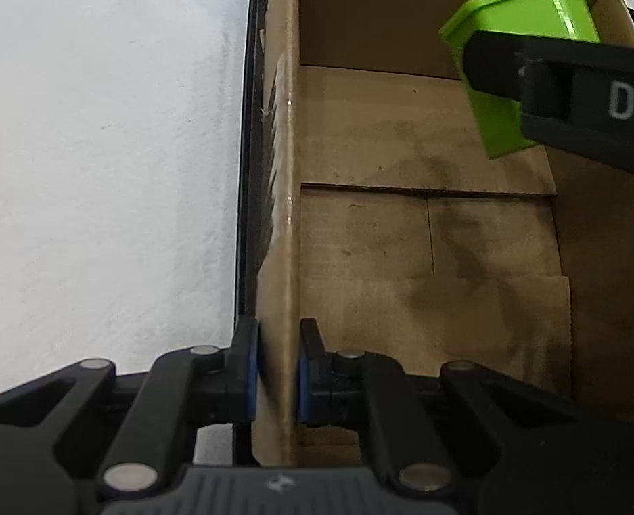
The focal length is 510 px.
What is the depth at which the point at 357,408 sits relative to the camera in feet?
0.32

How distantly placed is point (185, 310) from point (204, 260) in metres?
0.02

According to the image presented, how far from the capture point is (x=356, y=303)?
0.20 m

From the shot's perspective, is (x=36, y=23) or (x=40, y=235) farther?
(x=36, y=23)

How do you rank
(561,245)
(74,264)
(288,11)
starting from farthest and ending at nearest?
(561,245) > (74,264) > (288,11)

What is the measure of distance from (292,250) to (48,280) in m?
0.13

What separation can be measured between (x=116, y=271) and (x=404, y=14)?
0.539 ft

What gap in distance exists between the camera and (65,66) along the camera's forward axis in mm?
219

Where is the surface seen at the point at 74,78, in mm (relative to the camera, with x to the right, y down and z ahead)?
(-120, -87, 218)

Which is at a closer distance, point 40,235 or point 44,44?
point 40,235

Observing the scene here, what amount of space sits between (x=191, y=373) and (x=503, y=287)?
15.8cm

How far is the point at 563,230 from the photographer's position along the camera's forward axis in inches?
8.63

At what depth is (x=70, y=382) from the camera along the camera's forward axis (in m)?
0.09

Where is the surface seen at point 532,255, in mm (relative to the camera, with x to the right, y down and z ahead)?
(101, 1, 221)

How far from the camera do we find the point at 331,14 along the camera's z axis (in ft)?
0.65

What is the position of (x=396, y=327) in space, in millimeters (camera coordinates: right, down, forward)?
(32, 28, 200)

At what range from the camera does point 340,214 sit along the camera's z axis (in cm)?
21.3

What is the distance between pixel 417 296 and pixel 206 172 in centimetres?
10.5

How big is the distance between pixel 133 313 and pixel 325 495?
15.4cm

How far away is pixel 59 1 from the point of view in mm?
230

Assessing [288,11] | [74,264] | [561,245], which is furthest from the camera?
[561,245]

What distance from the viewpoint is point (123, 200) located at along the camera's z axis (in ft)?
0.68

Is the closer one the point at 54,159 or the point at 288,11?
the point at 288,11
